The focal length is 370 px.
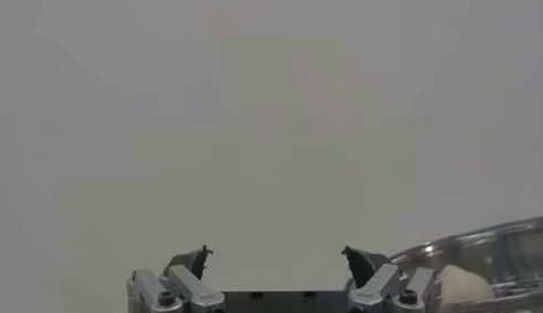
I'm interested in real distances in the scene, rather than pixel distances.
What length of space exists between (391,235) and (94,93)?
49.5 cm

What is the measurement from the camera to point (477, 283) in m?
0.423

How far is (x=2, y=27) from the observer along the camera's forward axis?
0.499 metres

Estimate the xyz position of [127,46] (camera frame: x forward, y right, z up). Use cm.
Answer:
(52.4, -20.8, 15.8)

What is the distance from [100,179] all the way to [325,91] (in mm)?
356

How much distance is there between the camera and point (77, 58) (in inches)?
20.16

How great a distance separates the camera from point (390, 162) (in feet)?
1.910

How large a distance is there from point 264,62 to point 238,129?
0.354 feet

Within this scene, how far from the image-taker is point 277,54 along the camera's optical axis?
0.560 metres

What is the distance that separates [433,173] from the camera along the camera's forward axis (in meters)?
0.595

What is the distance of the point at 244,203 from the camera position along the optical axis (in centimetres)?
54.1

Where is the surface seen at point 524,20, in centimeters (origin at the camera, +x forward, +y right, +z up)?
(62.7, 42.0, 22.5)

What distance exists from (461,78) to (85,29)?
58.2cm

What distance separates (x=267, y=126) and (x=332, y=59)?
0.145 m

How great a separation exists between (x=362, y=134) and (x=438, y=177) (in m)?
0.147

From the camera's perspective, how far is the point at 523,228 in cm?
44.5

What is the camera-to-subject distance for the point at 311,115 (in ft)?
1.851

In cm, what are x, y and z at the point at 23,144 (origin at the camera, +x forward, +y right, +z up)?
(49.3, -34.4, 1.7)
